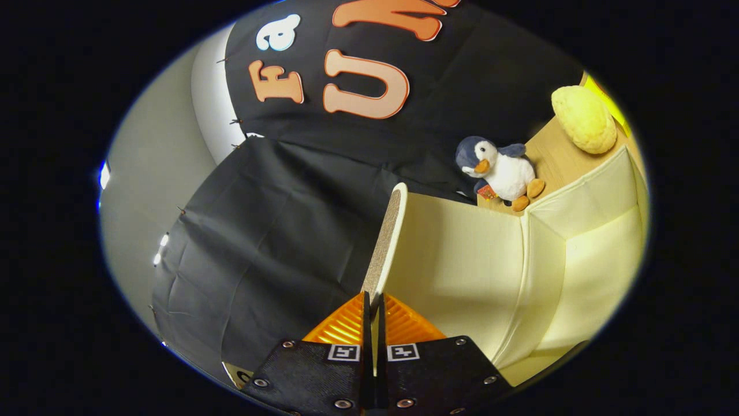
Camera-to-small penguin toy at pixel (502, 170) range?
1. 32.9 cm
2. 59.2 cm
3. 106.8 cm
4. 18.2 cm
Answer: 1
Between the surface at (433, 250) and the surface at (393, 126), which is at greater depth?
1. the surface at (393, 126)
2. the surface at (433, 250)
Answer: 1
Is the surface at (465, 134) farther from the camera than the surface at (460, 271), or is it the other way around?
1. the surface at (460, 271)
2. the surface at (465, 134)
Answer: 2
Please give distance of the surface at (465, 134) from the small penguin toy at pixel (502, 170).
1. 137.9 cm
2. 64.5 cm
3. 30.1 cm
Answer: 3
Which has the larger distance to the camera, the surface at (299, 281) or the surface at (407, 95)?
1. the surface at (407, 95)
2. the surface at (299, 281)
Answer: 2
